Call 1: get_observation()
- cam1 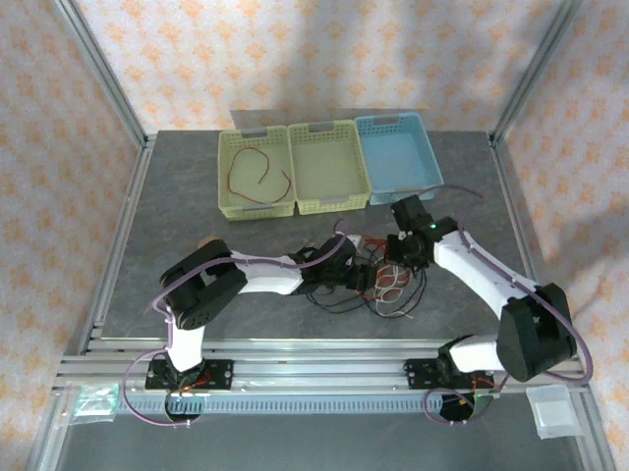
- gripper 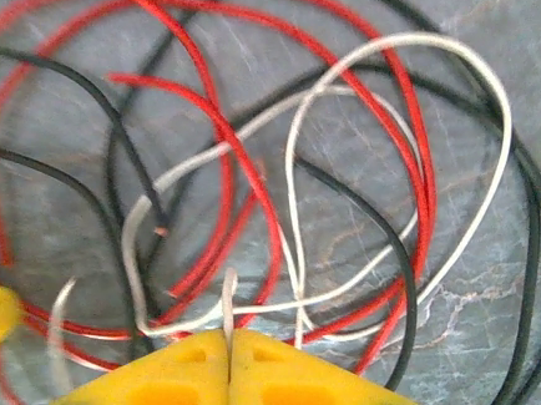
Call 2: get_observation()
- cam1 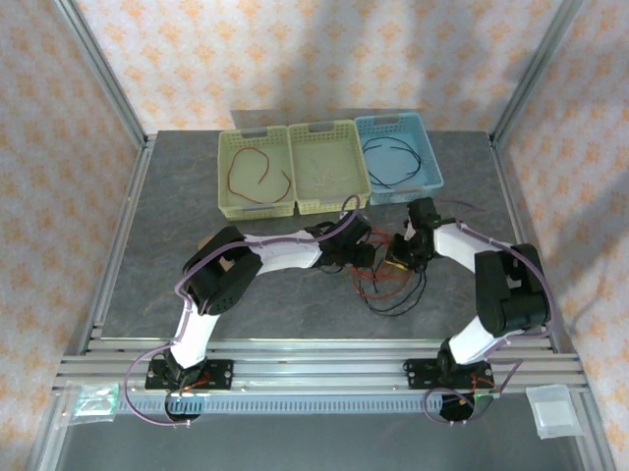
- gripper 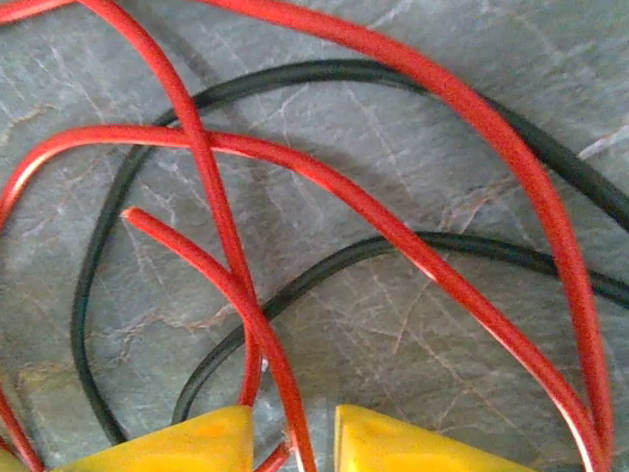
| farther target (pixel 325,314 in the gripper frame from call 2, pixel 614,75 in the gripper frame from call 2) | Pixel 325,314 in the gripper frame from call 2. |
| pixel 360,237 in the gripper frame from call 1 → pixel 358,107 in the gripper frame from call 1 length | 0.043 meters. |
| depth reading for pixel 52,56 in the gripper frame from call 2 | 0.091 meters. |
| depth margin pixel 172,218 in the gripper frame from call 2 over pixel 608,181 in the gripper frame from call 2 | 0.028 meters. |
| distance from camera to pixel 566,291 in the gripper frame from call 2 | 0.070 meters. |
